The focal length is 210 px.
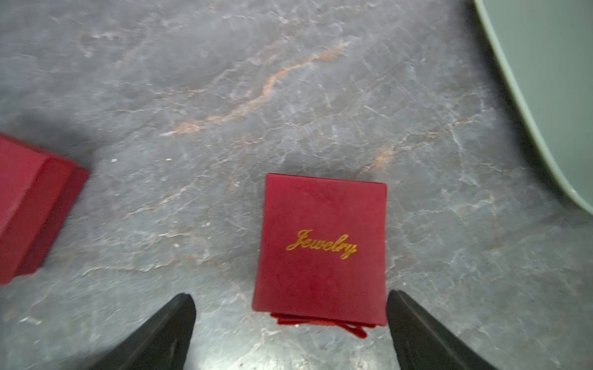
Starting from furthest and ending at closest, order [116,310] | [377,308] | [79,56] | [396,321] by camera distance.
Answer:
[79,56] > [116,310] > [377,308] > [396,321]

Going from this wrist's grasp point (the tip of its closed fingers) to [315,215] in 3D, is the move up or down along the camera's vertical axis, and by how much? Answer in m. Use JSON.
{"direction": "up", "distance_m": 0.031}

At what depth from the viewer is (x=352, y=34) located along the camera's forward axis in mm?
190

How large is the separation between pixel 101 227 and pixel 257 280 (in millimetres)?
134

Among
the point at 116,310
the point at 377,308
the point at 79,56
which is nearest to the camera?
the point at 377,308

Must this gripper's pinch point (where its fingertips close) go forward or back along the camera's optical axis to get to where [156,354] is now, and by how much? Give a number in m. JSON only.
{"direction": "back", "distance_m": 0.024}

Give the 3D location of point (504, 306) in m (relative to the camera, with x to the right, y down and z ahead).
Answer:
(0.149, 0.080, 0.144)

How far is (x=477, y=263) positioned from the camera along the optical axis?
150mm

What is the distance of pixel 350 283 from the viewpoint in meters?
0.131

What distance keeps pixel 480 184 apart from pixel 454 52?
0.365 feet

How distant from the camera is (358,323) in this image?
0.128 meters

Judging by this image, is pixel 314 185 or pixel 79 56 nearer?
pixel 314 185

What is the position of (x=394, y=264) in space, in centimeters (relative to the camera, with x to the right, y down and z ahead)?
(7.6, 5.5, 15.2)

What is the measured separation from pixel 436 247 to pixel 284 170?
12.7 cm

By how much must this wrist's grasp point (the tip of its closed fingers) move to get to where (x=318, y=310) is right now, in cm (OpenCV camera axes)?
(1.7, 2.3, 3.3)

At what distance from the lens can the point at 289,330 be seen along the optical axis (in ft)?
0.481

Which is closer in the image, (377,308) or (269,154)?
(377,308)

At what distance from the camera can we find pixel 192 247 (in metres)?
0.159

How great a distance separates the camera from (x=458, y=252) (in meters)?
0.152

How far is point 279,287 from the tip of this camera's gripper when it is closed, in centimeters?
3.9

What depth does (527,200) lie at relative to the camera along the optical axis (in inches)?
6.17

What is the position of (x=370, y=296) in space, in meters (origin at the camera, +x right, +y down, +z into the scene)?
(0.050, 0.065, 0.129)

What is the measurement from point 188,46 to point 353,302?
0.790ft

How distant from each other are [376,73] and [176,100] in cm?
17.8

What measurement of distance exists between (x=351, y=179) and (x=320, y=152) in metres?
0.032

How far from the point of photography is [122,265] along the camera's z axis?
15.8cm
